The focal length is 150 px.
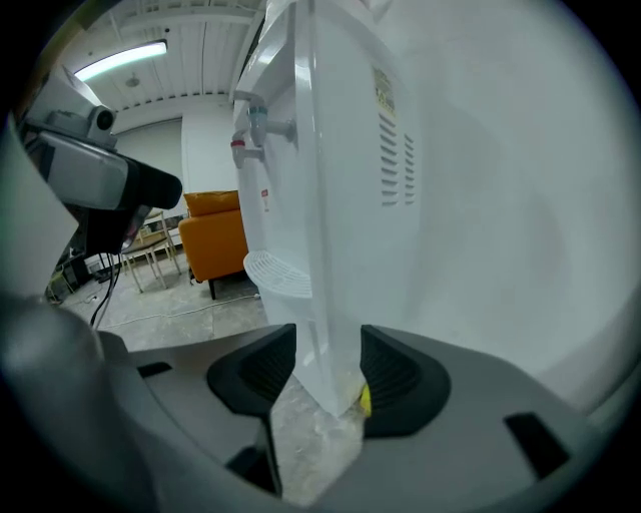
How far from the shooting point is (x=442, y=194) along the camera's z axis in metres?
0.264

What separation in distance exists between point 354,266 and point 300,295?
2.74 inches

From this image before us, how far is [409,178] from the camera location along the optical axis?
0.722ft

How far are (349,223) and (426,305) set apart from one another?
1.210 ft

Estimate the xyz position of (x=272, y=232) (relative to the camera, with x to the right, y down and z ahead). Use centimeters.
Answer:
(-9.8, -3.6, 27.5)

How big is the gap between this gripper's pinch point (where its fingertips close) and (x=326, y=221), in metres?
0.079

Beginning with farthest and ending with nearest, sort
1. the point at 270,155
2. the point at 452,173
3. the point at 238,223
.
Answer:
the point at 238,223 → the point at 452,173 → the point at 270,155

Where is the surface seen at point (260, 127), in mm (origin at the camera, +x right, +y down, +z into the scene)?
(-72, -139, 133)

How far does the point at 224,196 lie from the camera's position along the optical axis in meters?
0.775

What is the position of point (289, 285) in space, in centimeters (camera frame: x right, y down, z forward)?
(-4.7, 4.4, 19.5)

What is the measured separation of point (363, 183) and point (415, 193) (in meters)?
0.178

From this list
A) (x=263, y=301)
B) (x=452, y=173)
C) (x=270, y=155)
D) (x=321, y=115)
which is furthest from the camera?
(x=263, y=301)

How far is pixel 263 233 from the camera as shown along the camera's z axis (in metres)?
0.315

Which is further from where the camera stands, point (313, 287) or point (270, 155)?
point (270, 155)

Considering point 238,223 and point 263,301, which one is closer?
point 263,301

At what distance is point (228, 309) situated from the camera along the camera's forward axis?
0.778 metres

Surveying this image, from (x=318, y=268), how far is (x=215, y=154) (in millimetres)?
3326

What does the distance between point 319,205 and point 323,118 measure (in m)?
0.070

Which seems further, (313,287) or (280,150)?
(280,150)

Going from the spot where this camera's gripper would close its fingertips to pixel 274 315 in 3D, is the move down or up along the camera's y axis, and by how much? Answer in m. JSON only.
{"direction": "down", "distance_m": 0.110}

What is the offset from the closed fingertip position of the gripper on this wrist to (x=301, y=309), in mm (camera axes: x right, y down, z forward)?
(-21, 17, 71)

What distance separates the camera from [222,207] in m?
0.784

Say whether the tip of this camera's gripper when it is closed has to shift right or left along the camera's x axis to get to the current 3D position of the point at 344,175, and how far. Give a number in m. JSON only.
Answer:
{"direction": "right", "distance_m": 0.023}

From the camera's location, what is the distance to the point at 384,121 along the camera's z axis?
0.145m

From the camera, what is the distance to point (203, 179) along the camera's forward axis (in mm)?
2123

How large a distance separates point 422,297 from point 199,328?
0.998m

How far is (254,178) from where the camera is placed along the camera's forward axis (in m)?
0.278
